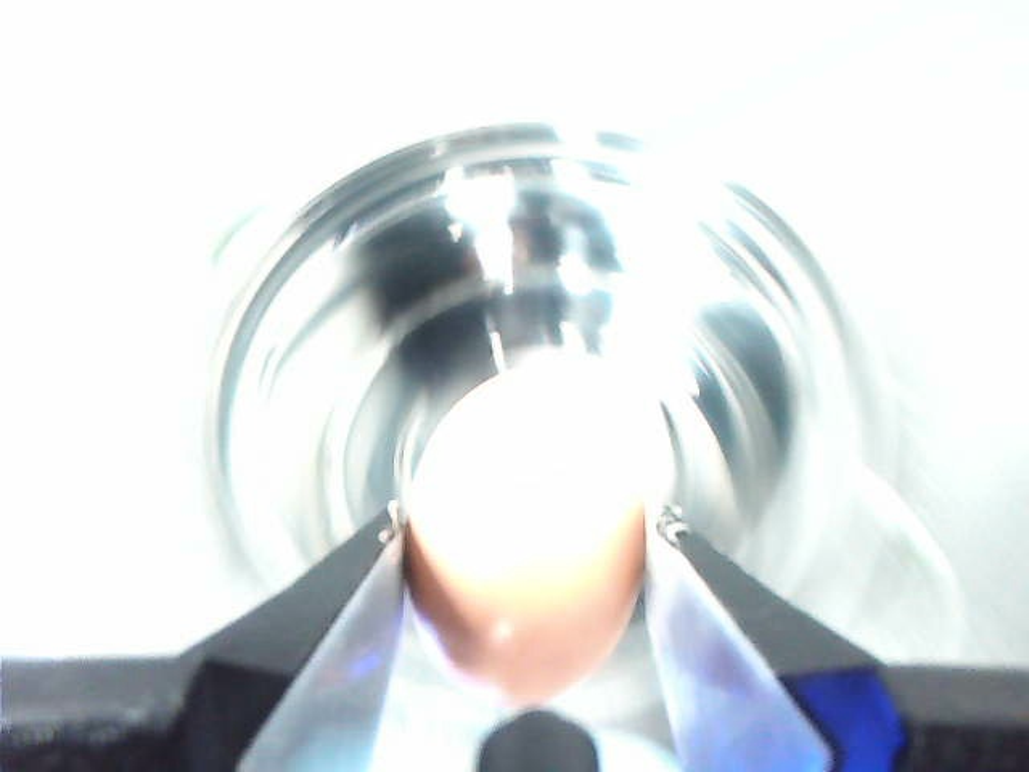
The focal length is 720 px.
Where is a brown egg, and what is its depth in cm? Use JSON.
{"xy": [523, 505], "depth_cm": 11.3}
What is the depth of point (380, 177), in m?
0.33
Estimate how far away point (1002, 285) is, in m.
0.40
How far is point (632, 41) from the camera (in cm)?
48.3
